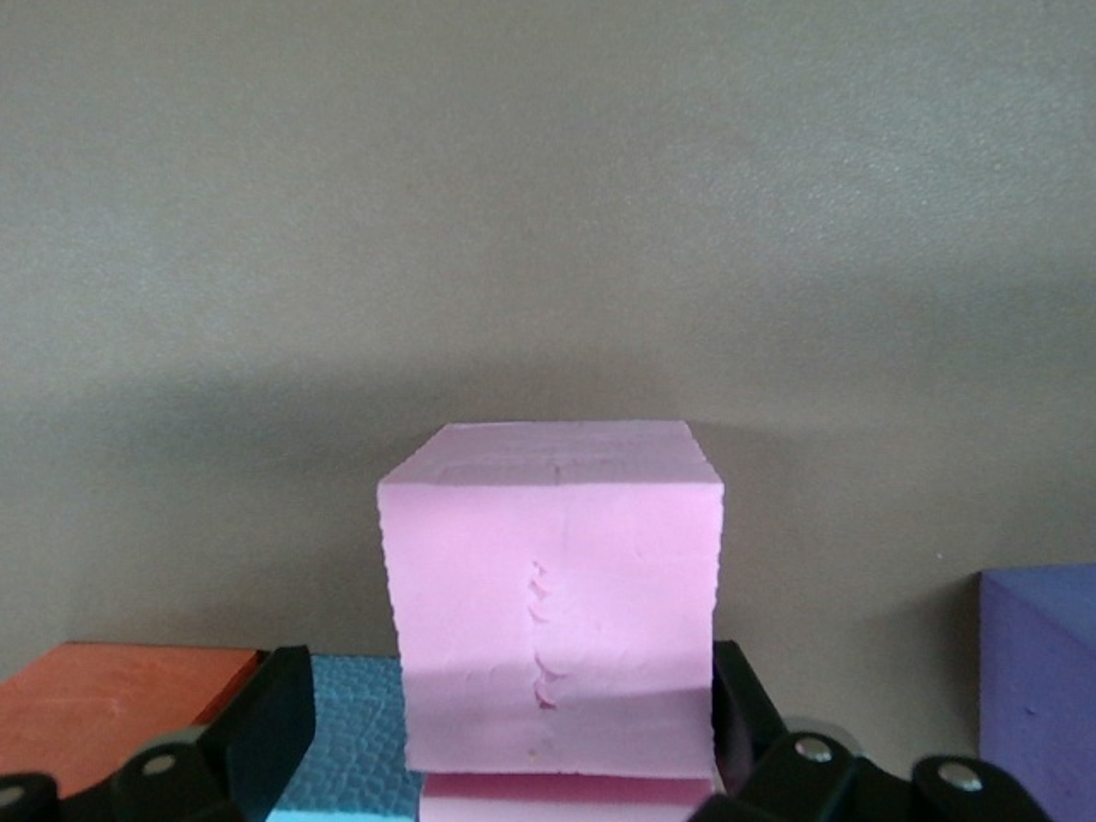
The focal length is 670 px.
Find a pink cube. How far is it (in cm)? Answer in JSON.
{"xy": [548, 601], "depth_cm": 12.3}
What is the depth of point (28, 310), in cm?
18.2
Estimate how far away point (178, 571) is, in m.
0.193
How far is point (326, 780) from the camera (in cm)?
14.5
